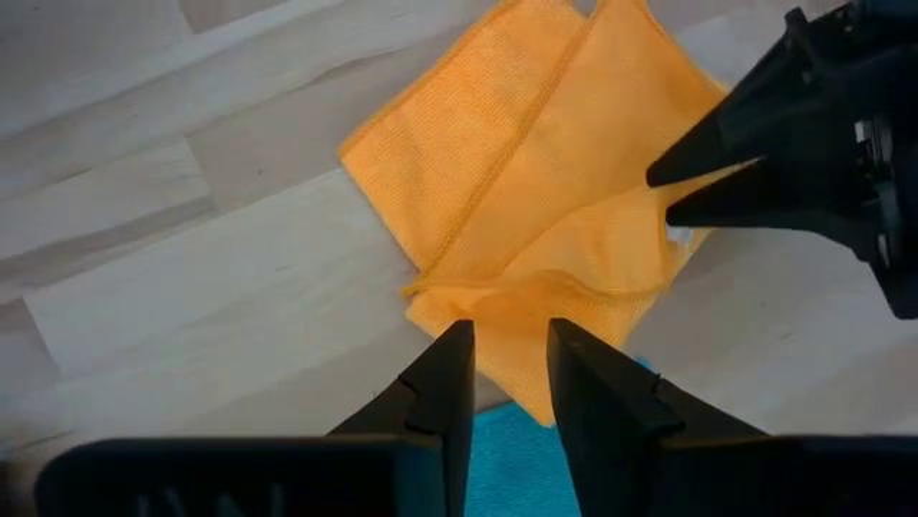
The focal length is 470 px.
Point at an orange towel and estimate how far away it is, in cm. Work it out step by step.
Position in the image: (498, 160)
Edges: (413, 319), (671, 40)
Size in pixels = sqrt((671 - 413)^2 + (319 - 40)^2) = 380 px
Physical size: about 22.2 cm
Depth = focal length * physical size / size in pixels = 470 * 22.2 / 380 = 27.5 cm
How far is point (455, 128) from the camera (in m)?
0.256
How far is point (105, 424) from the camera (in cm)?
24.0
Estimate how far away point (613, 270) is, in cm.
24.8
